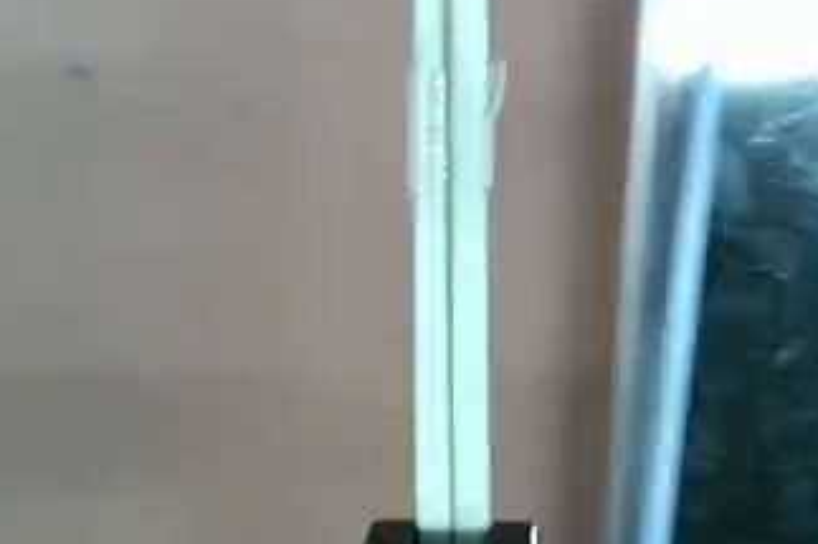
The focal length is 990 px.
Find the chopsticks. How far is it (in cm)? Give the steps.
Position in the image: (452, 218)
Opposite edges: (414, 380), (490, 380)
Apparent span = 490 − 414 = 76 px
Physical span ≈ 1.2 cm
Distance from the camera = focal length × physical span / apparent span = 990 × 1.2 / 76 = 15.6 cm
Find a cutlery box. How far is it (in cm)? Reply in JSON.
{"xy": [654, 272], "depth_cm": 26.2}
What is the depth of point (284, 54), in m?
0.250
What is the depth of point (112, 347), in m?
0.259
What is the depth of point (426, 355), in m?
0.150
